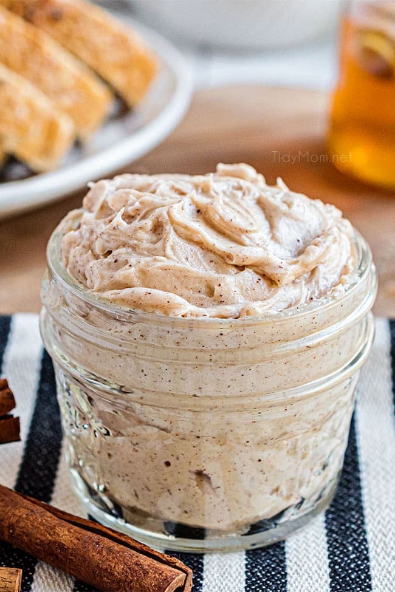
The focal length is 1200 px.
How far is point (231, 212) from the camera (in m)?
0.26
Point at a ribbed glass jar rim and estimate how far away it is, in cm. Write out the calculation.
Pixel: (265, 319)
Edge pixels: (54, 277), (372, 297)
Size in the image = √((372 − 54)² + (297 − 277)²) = 319 px
Physical size ≈ 6.6 cm
Distance = focal length × physical size ÷ size in the image = 1200 × 6.6 ÷ 319 = 24.8 cm
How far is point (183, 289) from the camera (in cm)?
24.6
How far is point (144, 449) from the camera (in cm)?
25.8
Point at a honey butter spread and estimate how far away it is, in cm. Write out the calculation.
Pixel: (208, 244)
Edge pixels: (64, 239), (351, 249)
Size in the image = √((351 − 64)² + (249 − 239)²) = 287 px
Physical size ≈ 6.1 cm
Distance = focal length × physical size ÷ size in the image = 1200 × 6.1 ÷ 287 = 25.5 cm
